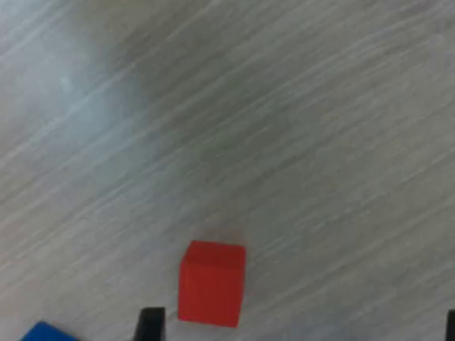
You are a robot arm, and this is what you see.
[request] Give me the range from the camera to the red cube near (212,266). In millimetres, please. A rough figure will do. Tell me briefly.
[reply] Depth: 195 mm.
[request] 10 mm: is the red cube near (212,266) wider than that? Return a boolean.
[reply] true
